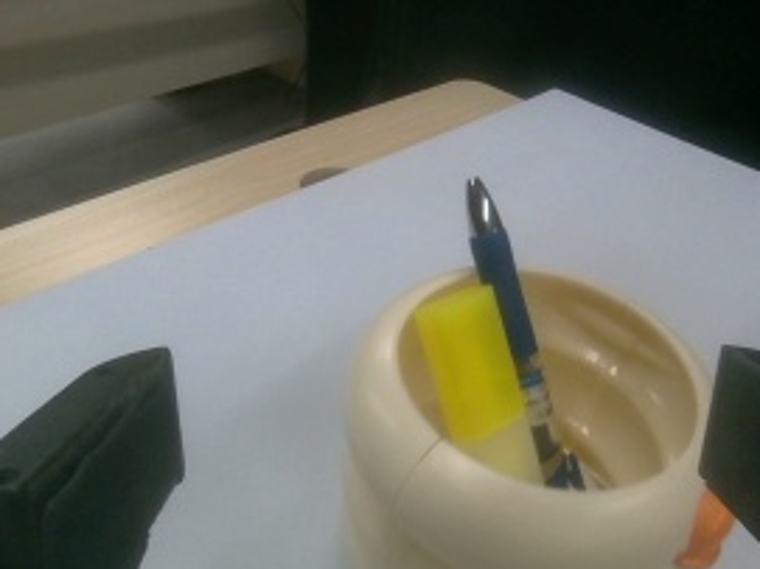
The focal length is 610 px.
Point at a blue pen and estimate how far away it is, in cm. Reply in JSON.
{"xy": [492, 239], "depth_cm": 17.5}
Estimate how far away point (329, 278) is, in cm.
33.5
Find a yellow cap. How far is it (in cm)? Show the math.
Pixel: (458, 318)
Endpoints: (451, 295), (491, 432)
Apparent span = sqrt((491 - 451)^2 + (432 - 295)^2) = 143 px
Physical span ≈ 4.1 cm
Distance = focal length * physical span / apparent span = 610 * 4.1 / 143 = 17.5 cm
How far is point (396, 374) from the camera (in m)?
0.154
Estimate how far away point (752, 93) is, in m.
0.757
